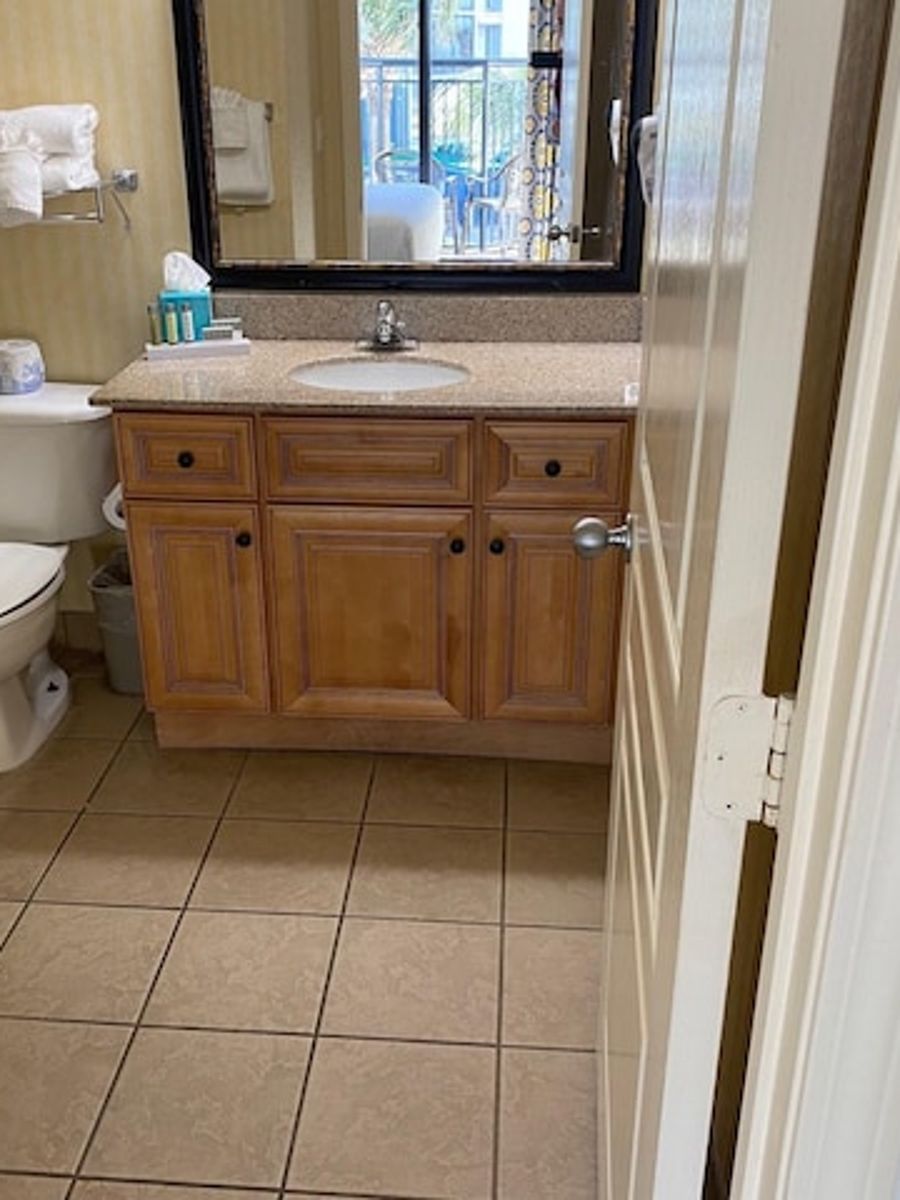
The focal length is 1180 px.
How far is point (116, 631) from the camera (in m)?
2.896
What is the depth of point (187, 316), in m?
2.599
